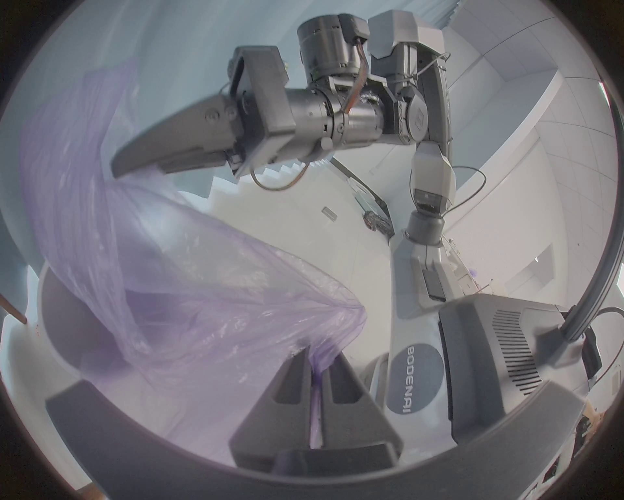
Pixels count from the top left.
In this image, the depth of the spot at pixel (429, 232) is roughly 31.9 centimetres.
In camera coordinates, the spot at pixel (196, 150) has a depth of 7.6 centimetres.
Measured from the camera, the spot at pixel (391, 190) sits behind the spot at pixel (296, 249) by 137.6 centimetres.
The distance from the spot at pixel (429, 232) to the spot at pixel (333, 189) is 133.9 centimetres.
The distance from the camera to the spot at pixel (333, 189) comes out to 154.3 centimetres.
